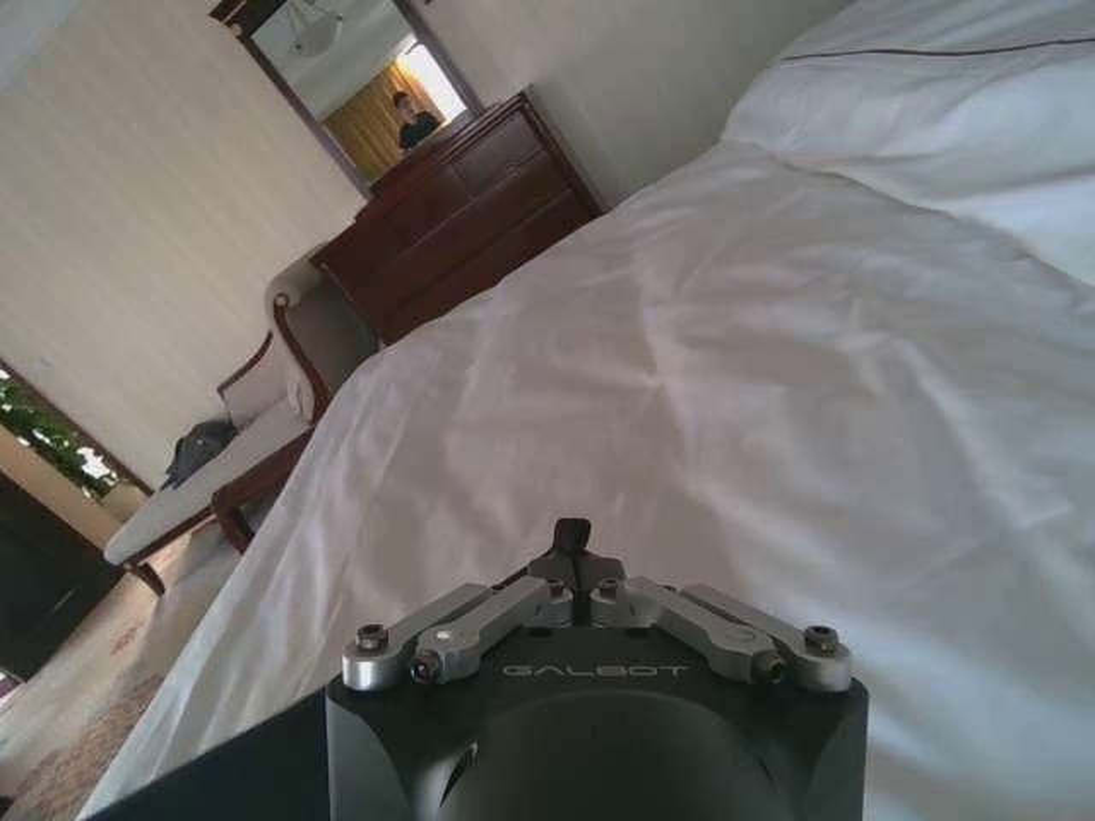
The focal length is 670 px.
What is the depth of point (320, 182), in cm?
321.0
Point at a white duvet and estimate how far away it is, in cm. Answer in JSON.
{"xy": [799, 375], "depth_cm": 49.5}
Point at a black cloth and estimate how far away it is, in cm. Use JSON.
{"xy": [413, 135], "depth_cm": 307.4}
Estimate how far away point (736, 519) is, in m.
0.432
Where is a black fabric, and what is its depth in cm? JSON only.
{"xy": [207, 437], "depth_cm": 362.2}
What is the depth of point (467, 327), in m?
1.229
